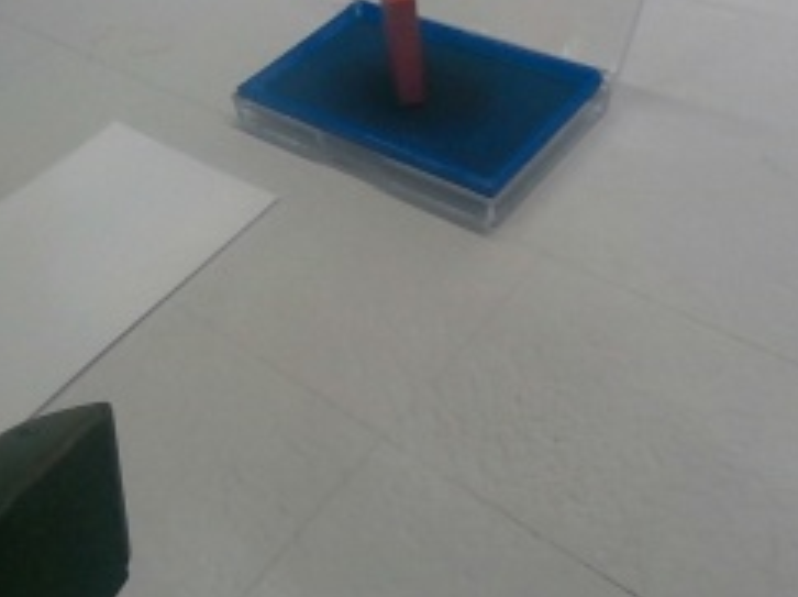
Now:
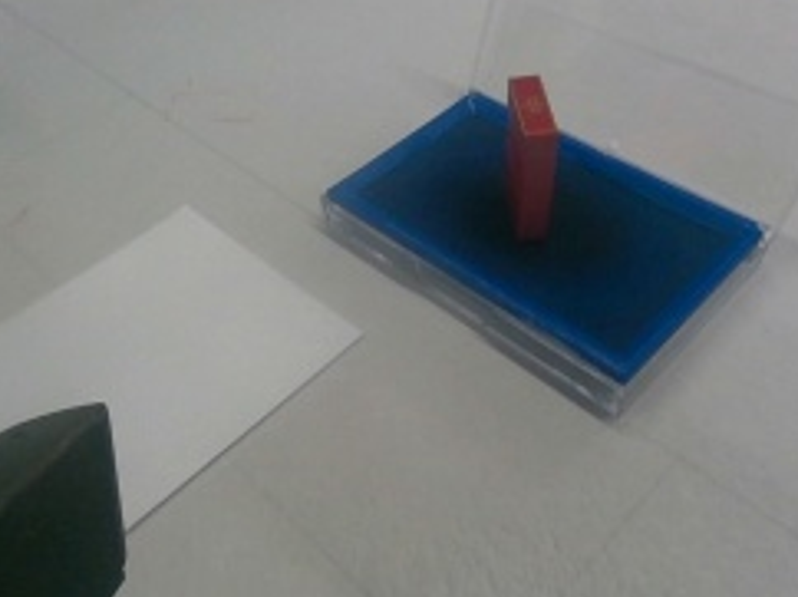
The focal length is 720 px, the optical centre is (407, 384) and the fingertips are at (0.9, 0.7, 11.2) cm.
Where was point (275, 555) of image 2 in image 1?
[215, 364]
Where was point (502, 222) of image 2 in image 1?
[387, 94]
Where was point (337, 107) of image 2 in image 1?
[243, 30]
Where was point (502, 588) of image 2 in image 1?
[405, 361]
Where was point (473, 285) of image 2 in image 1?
[365, 143]
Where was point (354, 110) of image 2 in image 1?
[258, 31]
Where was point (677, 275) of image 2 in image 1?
[533, 114]
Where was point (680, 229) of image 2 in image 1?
[534, 81]
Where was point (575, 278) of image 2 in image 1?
[449, 127]
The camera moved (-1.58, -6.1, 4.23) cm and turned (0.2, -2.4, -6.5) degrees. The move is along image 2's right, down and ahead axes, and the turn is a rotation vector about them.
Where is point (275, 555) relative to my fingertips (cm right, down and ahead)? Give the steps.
In image 1: (215, 364)
Lens distortion: small
With the camera's turn undone = (215, 364) rotated by (-0.2, 2.4, 6.5) degrees = (250, 347)
Parallax in y = 347 - 555 = -208 px
Pixels from centre = 347 - 384 = -37 px
Depth = (focal length · move down - pixels from centre · move ahead) / parallax = (720 · (-6.1) - (-37) · 4.23) / (-208) = (-4392 - (-156.51)) / (-208) = -4235.49 / (-208) = 20.4 cm
Right of the camera = (x - centre x) · depth / focal length = (275 - 407) · 20.4 / 720 = -3.7 cm
Down from the camera = (y - centre y) · depth / focal length = (555 - 384) · 20.4 / 720 = 4.8 cm
Offset = (right, down, depth) - fingertips = (-3.7, 4.8, 20.4) - (0.9, 0.7, 11.2) = (-4.6, 4.1, 9.2) cm
Between the fingers? no
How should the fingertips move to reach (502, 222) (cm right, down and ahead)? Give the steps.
In image 1: (387, 94)
Lens distortion: small
With the camera's turn undone = (387, 94) rotated by (-0.2, 2.4, 6.5) degrees = (450, 98)
Parallax in y = 98 - 222 = -124 px
Pixels from centre = 98 - 384 = -286 px
Depth = (focal length · move down - pixels from centre · move ahead) / parallax = (720 · (-6.1) - (-286) · 4.23) / (-124) = (-4392 - (-1209.78)) / (-124) = -3182.22 / (-124) = 25.7 cm
Right of the camera = (x - centre x) · depth / focal length = (502 - 407) · 25.7 / 720 = 3.4 cm
Down from the camera = (y - centre y) · depth / focal length = (222 - 384) · 25.7 / 720 = -5.8 cm
Offset = (right, down, depth) - fingertips = (3.4, -5.8, 25.7) - (0.9, 0.7, 11.2) = (2.5, -6.5, 14.5) cm
Between the fingers? no
